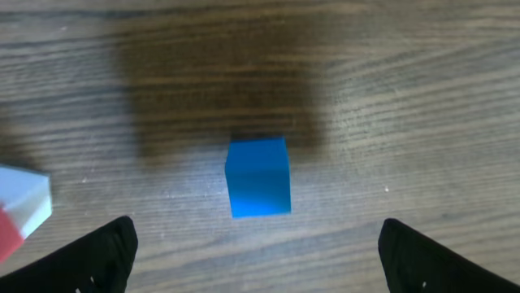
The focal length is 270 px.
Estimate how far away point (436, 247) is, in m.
0.071
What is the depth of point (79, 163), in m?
0.133
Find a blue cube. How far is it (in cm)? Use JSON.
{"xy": [257, 163], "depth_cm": 10.8}
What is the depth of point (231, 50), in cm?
11.1
